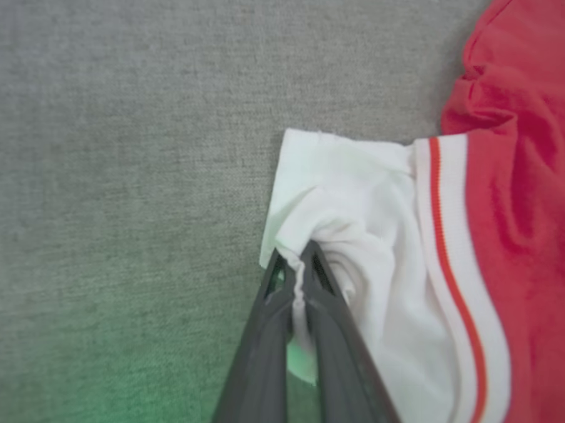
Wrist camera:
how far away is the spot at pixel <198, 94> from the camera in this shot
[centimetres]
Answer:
~12.0 centimetres
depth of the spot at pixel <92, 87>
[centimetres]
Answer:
~11.7 centimetres
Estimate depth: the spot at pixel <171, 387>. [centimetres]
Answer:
~9.9 centimetres
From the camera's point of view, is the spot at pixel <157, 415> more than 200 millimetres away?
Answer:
nope
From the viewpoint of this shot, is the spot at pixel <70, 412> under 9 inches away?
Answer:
yep
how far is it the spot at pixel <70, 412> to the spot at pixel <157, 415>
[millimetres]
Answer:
~26 millimetres
